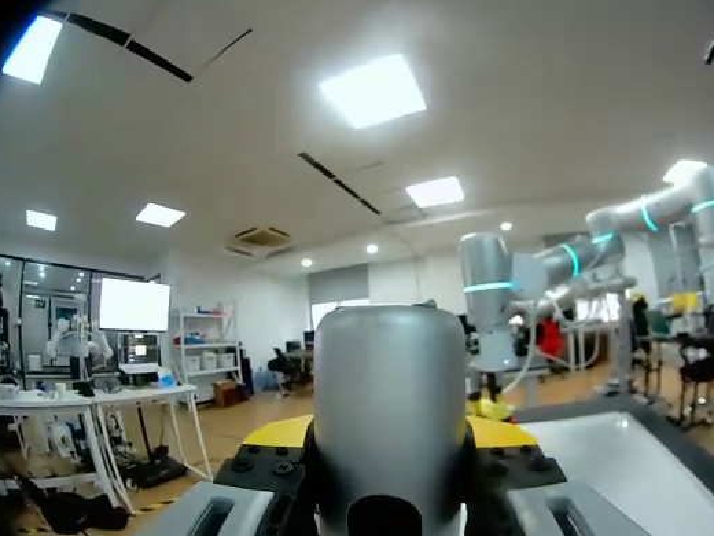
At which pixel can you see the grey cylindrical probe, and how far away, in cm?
(389, 423), 6.8 cm

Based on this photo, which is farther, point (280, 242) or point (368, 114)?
point (280, 242)

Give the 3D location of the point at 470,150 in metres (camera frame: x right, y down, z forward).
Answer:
(1.055, -1.165, 2.509)

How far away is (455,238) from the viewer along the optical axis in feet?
15.40

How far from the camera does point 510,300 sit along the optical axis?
52.5cm

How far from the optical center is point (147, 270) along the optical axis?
14.804 ft

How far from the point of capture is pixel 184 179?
2536mm

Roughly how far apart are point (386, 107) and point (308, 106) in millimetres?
576

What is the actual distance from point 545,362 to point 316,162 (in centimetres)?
253.3

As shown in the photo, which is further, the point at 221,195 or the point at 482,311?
the point at 221,195

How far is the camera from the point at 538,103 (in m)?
1.74

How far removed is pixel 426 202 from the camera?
359.6cm

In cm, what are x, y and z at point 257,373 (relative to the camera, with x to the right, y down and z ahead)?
(-193.1, 192.5, 503.3)

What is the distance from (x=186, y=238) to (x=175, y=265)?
0.64m

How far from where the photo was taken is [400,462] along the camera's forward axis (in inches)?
2.53

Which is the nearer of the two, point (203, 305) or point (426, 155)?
point (426, 155)

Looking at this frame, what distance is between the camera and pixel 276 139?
7.402 feet

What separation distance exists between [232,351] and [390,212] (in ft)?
11.73
